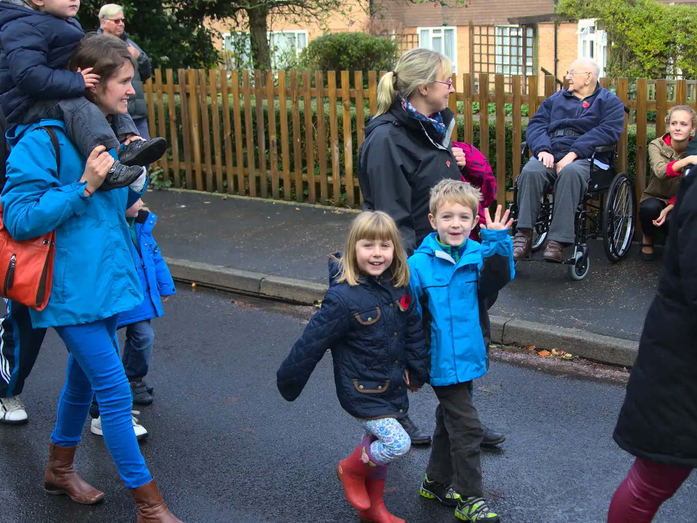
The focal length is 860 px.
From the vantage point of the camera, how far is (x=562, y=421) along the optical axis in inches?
174

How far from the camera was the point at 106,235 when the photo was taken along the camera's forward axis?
3.37 m

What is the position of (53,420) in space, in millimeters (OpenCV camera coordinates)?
(-1573, 851, 4619)

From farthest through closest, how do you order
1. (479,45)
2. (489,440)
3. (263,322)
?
(479,45) > (263,322) > (489,440)

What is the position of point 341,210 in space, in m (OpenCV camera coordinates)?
(-0.07, -0.55, 9.32)

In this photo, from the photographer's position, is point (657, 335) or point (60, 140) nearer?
point (657, 335)

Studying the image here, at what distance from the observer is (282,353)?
5573 millimetres

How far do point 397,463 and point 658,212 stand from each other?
382 cm

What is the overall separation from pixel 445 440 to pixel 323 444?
33.3 inches

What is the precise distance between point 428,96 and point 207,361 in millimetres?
2514

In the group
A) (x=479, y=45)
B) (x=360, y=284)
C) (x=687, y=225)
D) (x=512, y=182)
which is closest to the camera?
(x=687, y=225)

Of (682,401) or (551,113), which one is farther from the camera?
(551,113)

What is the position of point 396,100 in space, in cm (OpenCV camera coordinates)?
(21, -70, 375)

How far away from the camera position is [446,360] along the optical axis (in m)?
3.40

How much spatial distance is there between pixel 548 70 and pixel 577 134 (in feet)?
54.7

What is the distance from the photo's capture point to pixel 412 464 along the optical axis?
4.03m

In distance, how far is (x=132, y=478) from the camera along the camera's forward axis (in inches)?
134

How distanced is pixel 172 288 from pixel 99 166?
1357 millimetres

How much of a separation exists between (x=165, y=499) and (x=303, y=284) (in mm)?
3126

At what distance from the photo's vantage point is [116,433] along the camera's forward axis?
11.1 feet

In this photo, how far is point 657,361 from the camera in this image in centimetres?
254

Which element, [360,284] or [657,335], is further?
[360,284]

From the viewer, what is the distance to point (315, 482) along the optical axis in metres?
3.89
